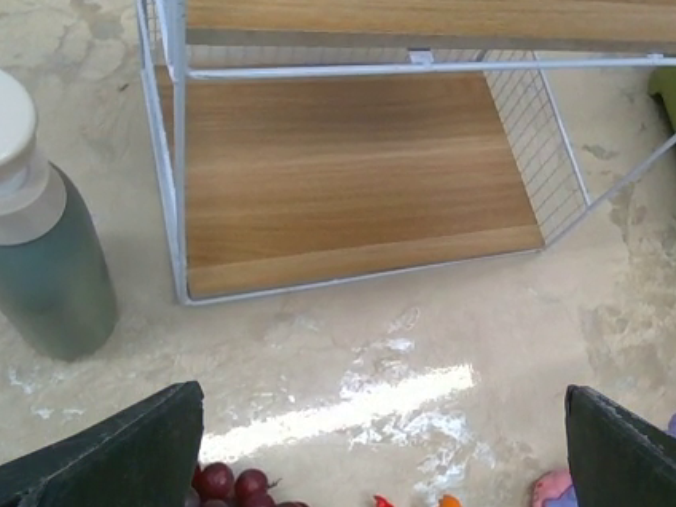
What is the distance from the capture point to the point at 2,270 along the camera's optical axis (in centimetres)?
30.5

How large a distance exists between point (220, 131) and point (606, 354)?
1.185ft

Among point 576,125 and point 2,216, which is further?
point 576,125

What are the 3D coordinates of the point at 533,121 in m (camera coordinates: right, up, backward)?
(0.187, 0.126, -0.586)

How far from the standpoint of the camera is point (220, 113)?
1.624ft

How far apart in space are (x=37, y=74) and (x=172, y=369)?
0.245 metres

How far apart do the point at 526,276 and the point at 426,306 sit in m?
0.099

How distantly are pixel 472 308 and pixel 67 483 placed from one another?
1.400 ft

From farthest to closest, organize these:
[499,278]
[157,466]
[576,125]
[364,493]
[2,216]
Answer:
1. [576,125]
2. [499,278]
3. [364,493]
4. [2,216]
5. [157,466]

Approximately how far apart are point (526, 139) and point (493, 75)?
72mm

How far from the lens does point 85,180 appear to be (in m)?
0.469

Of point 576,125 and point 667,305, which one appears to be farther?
point 576,125

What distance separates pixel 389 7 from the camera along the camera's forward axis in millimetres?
253

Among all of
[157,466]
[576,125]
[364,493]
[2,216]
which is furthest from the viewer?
[576,125]

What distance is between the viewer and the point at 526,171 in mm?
559

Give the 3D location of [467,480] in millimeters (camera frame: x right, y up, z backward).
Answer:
(94, -165, -435)

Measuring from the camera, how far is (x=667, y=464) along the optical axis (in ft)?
0.284

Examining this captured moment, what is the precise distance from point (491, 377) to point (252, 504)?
0.685ft

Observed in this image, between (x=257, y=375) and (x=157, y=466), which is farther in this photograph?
(x=257, y=375)

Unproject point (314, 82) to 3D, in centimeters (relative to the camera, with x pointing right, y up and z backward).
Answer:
(-1.7, 13.9, -52.4)

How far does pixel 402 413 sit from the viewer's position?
1.463ft

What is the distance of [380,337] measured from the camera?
0.466 metres

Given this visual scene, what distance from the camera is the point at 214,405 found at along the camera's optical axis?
422 mm
